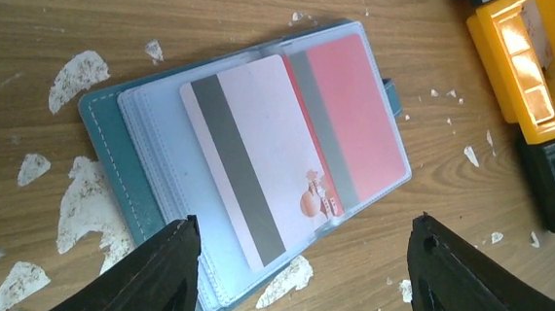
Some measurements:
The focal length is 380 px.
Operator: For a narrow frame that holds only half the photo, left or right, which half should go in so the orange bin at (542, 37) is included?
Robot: right
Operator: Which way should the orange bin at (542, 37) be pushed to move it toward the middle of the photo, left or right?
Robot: left
